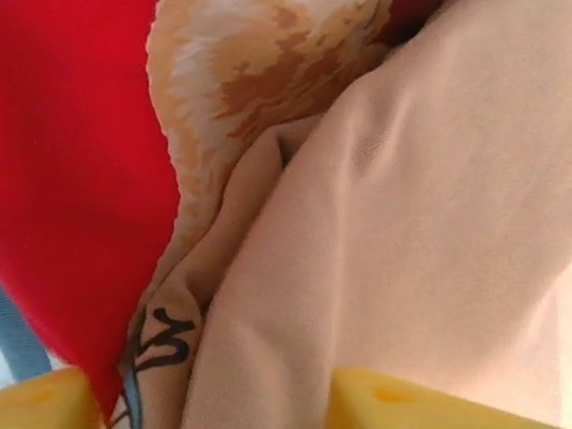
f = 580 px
**Camera distance of the surface at (563, 177)?
A) 12 cm
B) 6 cm**
A

**More than 5.8 cm between the camera and the surface at (25, 303)?
A) Yes
B) No**
A

**Work out how far the surface at (293, 398) is from the camera's viewpoint.
A) 4 cm
B) 8 cm**
B

